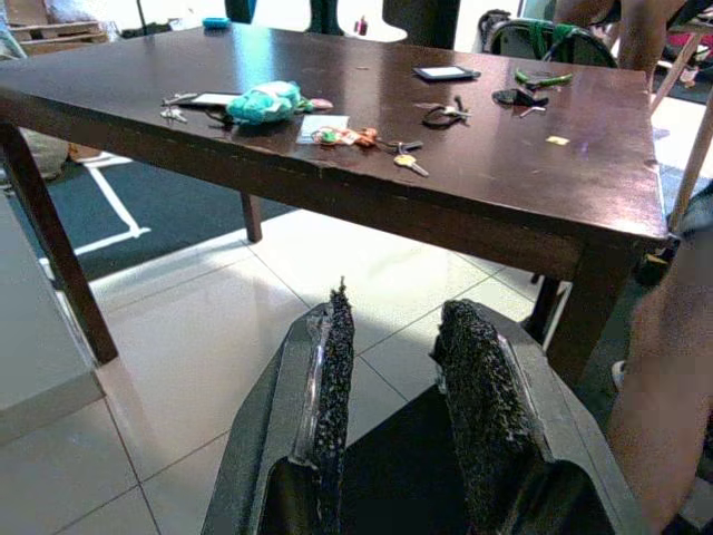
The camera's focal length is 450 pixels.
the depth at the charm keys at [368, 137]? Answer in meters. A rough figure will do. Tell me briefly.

The range from the camera to the charm keys at [368, 137] is 0.49m.

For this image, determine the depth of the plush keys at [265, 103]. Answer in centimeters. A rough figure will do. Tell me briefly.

In camera coordinates, the plush keys at [265, 103] has a depth of 52cm.

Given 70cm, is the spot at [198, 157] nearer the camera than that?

yes

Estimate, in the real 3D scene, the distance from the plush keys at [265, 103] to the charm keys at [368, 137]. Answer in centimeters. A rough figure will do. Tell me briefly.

The plush keys at [265, 103] and the charm keys at [368, 137] sit about 13cm from each other.

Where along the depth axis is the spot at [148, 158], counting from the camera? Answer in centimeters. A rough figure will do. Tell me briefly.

Looking through the camera, the spot at [148, 158] is about 59cm away.

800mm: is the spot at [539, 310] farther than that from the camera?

yes

